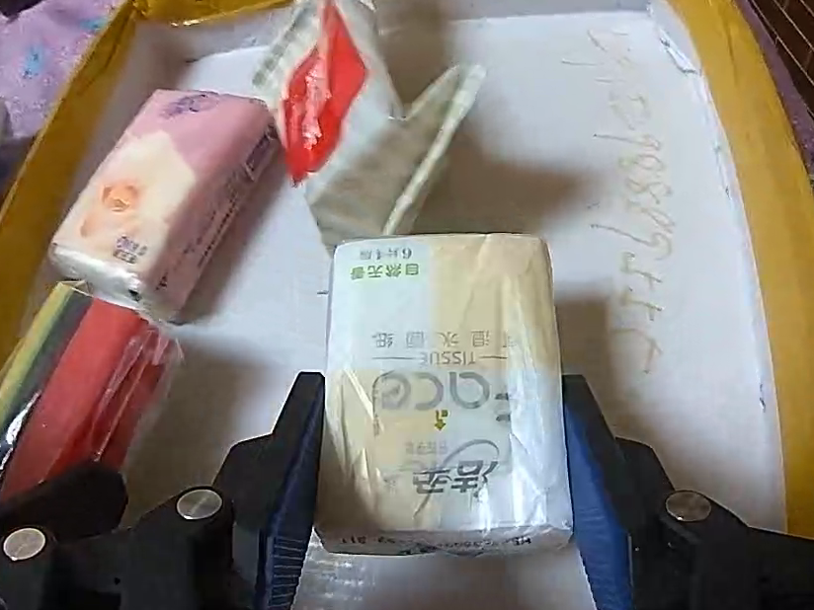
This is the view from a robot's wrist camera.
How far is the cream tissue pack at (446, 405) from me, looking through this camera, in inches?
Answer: Roughly 4.2 in from the viewpoint.
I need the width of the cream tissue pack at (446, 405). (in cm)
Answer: 4.4 cm wide.
